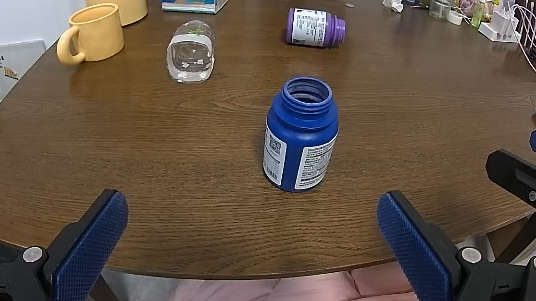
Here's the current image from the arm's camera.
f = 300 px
Discarding the one that sits lower in the picture, which of the blue bottle at (302,118) or the yellow mug is kept?
the yellow mug

Coming at the yellow mug from the side opposite the blue bottle at (302,118): is that the left or right in the camera image?
left

Dragging the yellow mug to the right in the image: away from the centre or toward the centre?
toward the centre

Switching sharp focus from the blue bottle at (302,118) to the yellow mug, should the focus distance move nearer or farther?
farther

If this were one lens of a stereo pair, which would show the larger disparity between left and right images: the yellow mug or the blue bottle at (302,118)?
the blue bottle

